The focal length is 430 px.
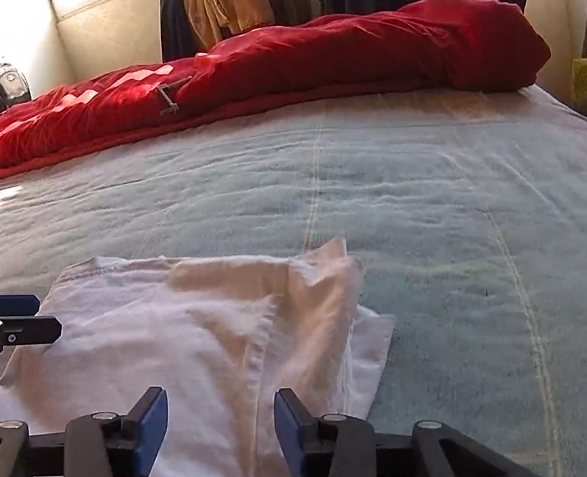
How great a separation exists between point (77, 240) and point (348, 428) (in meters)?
0.438

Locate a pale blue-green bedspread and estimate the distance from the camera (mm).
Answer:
(439, 202), 379 mm

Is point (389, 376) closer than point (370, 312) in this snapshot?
Yes

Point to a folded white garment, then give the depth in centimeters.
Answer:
(202,364), 21.3 centimeters

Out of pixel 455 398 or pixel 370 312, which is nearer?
pixel 455 398

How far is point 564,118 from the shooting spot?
586 millimetres

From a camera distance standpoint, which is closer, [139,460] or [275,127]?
[139,460]

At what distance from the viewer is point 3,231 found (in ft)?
1.813

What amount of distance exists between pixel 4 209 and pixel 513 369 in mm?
795

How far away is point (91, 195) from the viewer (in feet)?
1.916

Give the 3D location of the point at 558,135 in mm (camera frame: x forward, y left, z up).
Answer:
(513, -377, 155)

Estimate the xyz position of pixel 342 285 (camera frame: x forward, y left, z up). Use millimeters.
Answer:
(226, -26, -24)

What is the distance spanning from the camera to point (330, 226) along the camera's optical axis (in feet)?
1.185

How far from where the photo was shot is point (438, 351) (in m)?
0.230

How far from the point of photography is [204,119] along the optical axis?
800 mm

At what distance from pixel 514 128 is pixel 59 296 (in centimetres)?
59.1

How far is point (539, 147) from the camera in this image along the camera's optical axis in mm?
475

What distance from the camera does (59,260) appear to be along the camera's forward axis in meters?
0.405

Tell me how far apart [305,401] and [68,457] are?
0.426 ft
